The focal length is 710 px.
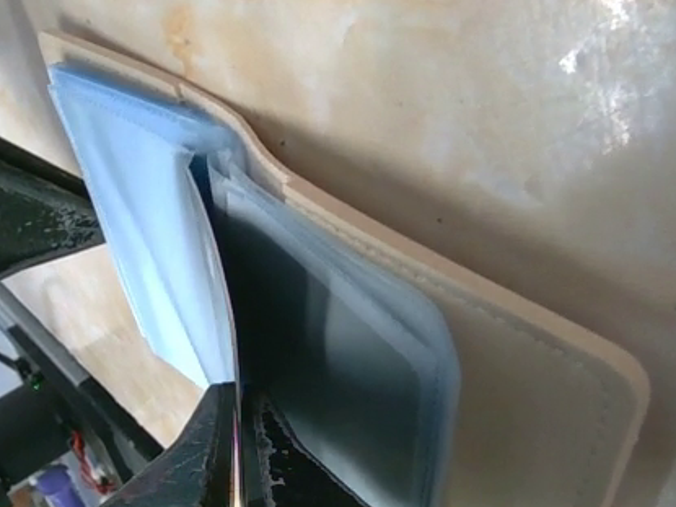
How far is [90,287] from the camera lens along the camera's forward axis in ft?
0.96

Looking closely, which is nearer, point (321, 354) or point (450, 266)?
point (450, 266)

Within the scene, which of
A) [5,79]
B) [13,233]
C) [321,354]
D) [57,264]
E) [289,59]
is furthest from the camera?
[57,264]

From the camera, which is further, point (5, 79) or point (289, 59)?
point (5, 79)

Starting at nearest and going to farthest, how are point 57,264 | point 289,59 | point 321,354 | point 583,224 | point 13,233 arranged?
point 583,224
point 289,59
point 321,354
point 13,233
point 57,264

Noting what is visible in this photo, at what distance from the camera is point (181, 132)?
0.459 feet

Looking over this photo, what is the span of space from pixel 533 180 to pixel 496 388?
32 millimetres

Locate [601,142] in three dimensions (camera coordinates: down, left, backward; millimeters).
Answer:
(-11, -27, -77)

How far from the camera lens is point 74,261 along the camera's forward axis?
0.29 metres

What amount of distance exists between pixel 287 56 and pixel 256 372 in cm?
7.1

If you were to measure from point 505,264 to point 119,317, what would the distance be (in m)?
0.21

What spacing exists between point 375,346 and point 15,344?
480mm

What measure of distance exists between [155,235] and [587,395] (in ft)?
0.38

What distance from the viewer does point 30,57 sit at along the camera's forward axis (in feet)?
0.68

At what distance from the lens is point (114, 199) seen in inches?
7.10

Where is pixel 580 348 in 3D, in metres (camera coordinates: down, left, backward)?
(0.012, -0.029, -0.089)

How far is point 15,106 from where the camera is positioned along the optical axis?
0.806 ft

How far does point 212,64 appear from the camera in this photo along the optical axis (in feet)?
0.42

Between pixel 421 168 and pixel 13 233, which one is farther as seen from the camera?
pixel 13 233

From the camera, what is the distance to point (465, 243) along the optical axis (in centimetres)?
10.0

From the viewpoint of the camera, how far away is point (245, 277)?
143 millimetres

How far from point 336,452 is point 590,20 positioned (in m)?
0.10

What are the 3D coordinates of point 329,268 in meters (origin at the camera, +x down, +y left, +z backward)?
(0.003, 0.002, -0.118)
